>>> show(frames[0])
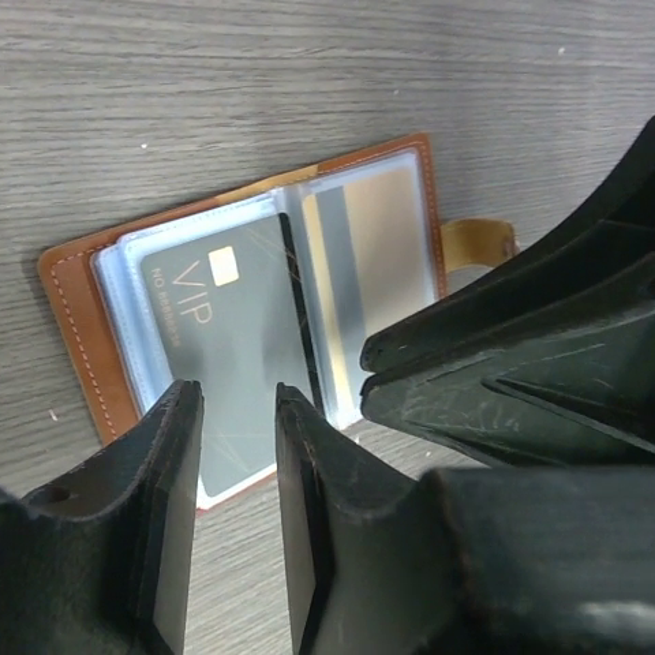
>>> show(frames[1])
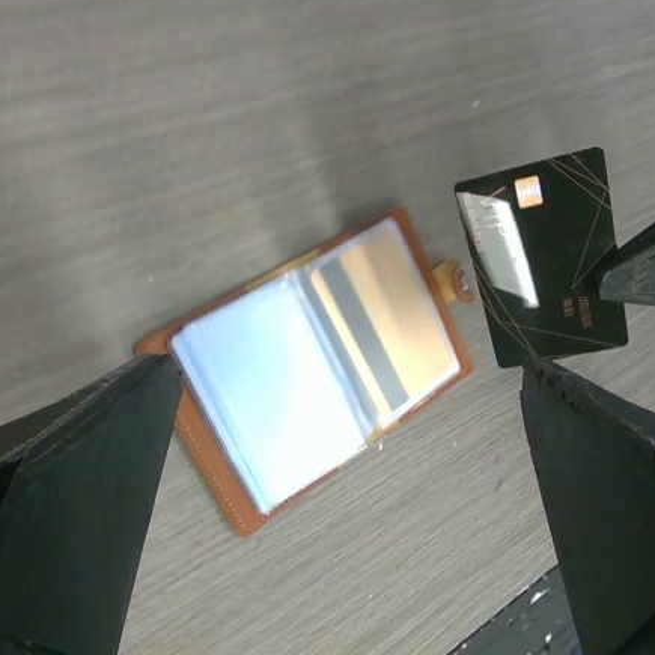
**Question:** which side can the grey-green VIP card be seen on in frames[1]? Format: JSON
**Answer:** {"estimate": "right"}

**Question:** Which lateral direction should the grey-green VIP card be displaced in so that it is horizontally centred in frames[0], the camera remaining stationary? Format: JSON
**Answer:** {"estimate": "right"}

